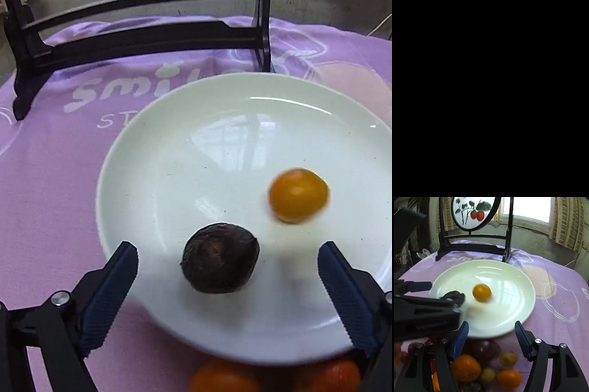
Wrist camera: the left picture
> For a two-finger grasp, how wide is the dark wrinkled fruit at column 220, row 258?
1.7 inches
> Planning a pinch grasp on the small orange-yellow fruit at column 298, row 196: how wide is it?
1.6 inches
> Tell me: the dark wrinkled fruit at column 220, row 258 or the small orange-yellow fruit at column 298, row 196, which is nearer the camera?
the dark wrinkled fruit
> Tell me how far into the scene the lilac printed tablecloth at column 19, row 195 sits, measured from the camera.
7.7 inches
